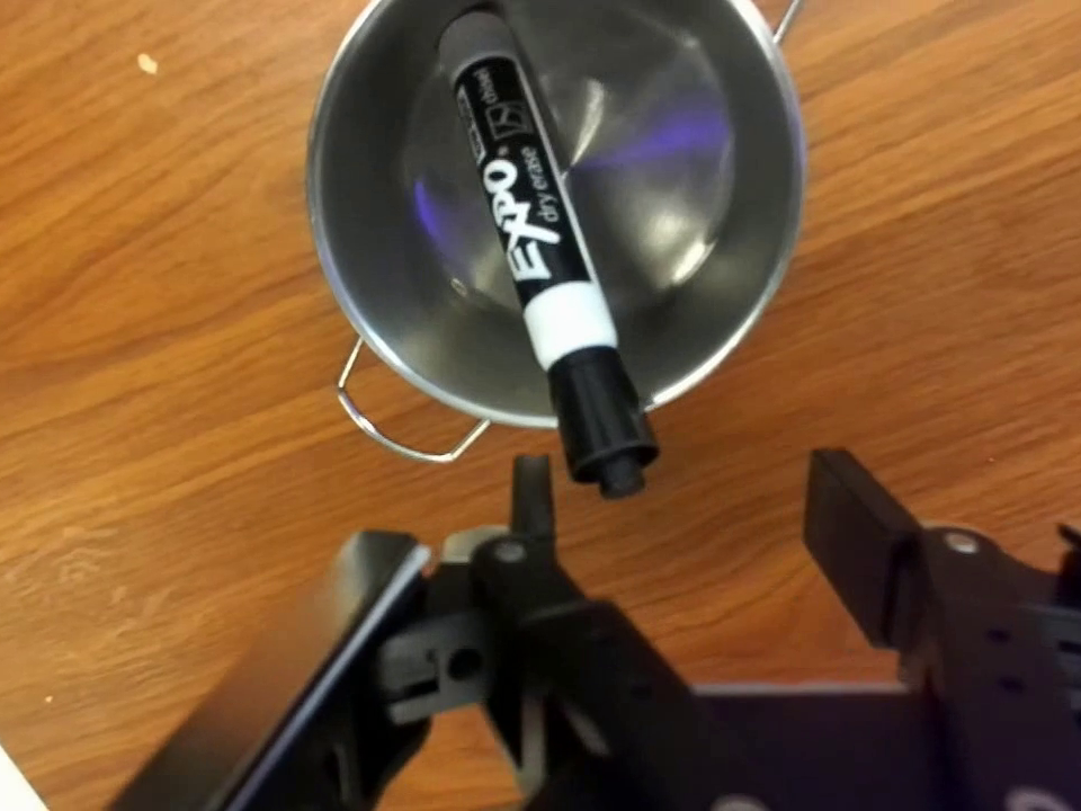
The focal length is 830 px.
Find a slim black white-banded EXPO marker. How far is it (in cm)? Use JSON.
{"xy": [535, 219], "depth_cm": 17.9}
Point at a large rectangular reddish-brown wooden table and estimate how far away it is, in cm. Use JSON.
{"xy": [1011, 281], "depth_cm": 22.8}
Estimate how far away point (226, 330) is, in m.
0.258
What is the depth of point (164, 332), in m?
0.261
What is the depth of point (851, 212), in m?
0.226
